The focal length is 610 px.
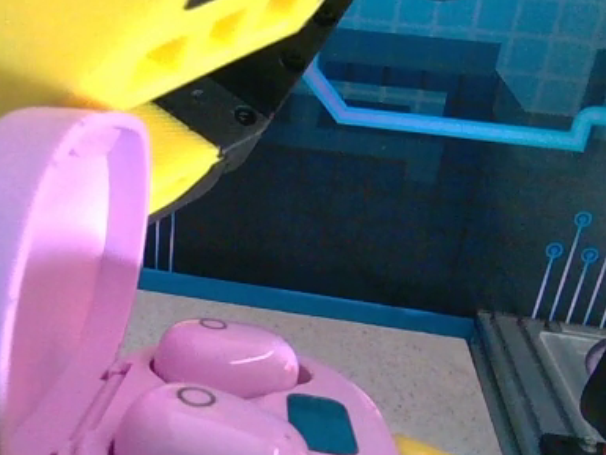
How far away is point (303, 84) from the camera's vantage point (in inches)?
25.60

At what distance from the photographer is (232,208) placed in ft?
2.315

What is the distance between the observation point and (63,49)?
0.240 feet

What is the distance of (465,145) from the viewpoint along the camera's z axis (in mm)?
662

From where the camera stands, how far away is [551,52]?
2.054ft

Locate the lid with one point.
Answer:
[21, 331]

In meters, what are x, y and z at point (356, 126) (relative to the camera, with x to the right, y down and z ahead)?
(0.054, -0.106, 0.662)

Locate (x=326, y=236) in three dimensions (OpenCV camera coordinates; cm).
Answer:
(2.5, 1.1, 70.9)

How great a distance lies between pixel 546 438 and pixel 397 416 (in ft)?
0.390

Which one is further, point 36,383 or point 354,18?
point 354,18

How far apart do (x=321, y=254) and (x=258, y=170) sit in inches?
4.77

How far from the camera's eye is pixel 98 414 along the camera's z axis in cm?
6.9

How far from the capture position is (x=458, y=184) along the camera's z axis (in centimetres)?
67.7

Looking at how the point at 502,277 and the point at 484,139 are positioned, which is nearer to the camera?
the point at 484,139

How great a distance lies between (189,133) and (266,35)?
0.046 m

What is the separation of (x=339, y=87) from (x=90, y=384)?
23.53 inches

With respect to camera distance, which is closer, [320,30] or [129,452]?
[129,452]

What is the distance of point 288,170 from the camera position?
0.685m
